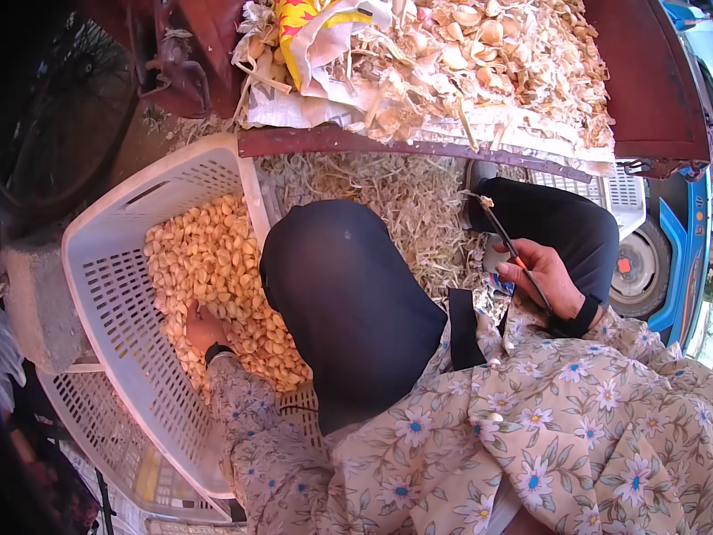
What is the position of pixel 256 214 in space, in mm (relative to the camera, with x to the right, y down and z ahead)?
(-109, -57, 279)

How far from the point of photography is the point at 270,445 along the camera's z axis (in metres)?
0.25

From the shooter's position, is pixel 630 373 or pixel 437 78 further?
pixel 437 78

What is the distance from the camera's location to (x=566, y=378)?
0.14 meters

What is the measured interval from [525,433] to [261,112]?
0.26 meters

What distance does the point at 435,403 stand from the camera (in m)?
0.17

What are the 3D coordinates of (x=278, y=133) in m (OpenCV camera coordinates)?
(-0.074, -0.120, 0.219)

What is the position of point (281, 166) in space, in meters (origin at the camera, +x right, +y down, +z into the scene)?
(-0.161, -0.208, 0.530)

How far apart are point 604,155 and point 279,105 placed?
435 mm

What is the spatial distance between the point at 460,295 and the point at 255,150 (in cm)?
28.2

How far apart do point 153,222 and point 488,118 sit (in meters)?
0.64

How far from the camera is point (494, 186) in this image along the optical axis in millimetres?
589

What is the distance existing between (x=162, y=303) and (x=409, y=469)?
0.56m

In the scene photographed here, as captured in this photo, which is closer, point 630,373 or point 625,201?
point 630,373

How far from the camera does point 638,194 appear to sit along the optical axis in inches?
23.09

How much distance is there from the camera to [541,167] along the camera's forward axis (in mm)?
289

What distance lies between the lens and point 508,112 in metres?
0.21

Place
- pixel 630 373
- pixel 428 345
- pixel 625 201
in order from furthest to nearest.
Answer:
pixel 625 201
pixel 428 345
pixel 630 373

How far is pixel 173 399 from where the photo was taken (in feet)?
1.34

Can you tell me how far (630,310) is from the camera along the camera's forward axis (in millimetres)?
724

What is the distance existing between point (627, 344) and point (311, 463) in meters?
0.37

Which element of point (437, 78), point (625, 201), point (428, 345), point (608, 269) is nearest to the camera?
point (437, 78)
